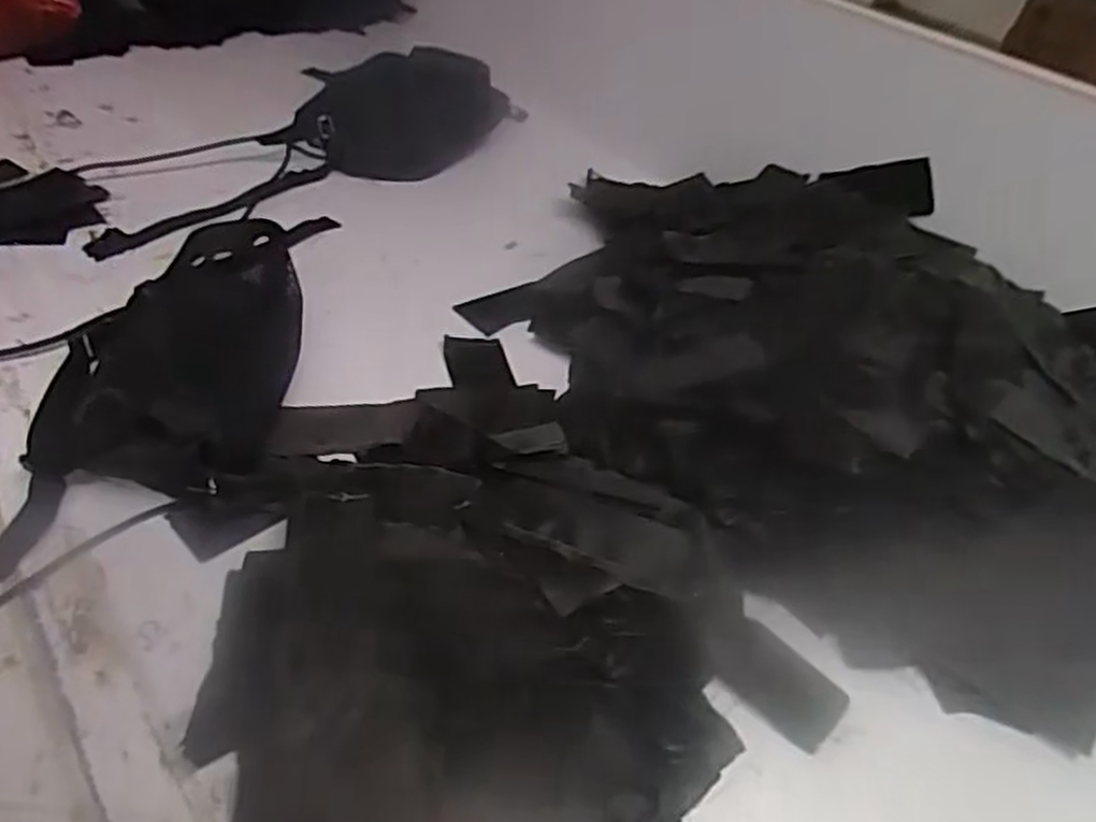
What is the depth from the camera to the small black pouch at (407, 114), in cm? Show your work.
Opposite edges: (272, 139), (508, 98)
Physical span across the line of sight ≈ 29.7 cm
Span in pixels = √((508 - 272)² + (139 - 98)²) = 240 px
Focal length ≈ 820 px
Depth = focal length · physical span / span in pixels = 820 · 29.7 / 240 = 101.5 cm
